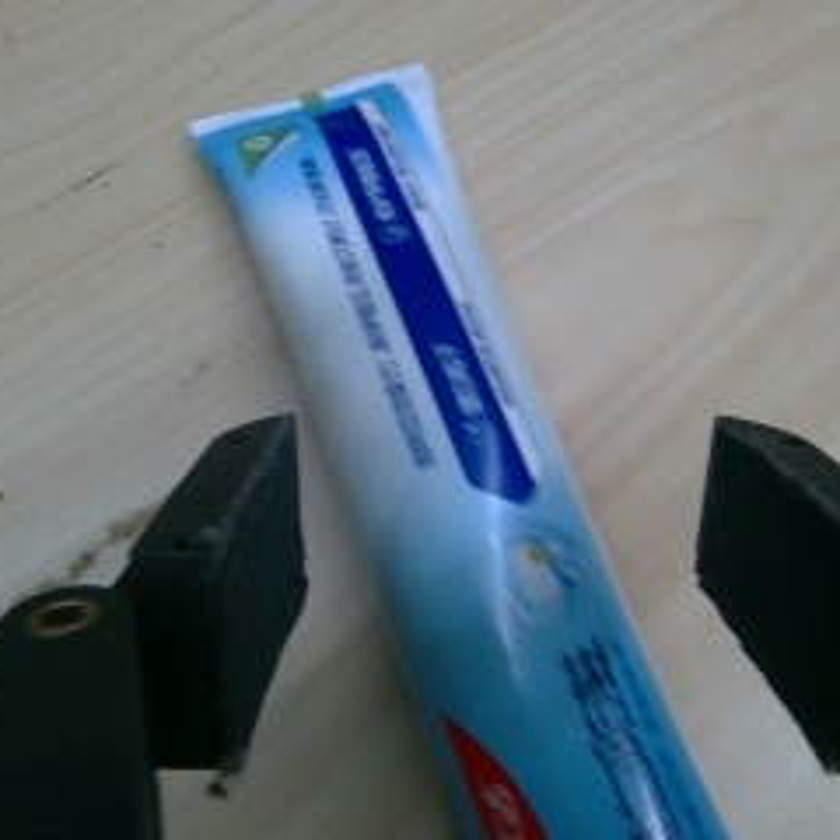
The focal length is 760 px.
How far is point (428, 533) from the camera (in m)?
0.137
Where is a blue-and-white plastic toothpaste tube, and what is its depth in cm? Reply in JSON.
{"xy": [565, 757], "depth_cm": 12.2}
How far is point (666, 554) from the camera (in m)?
0.157
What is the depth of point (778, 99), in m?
0.202
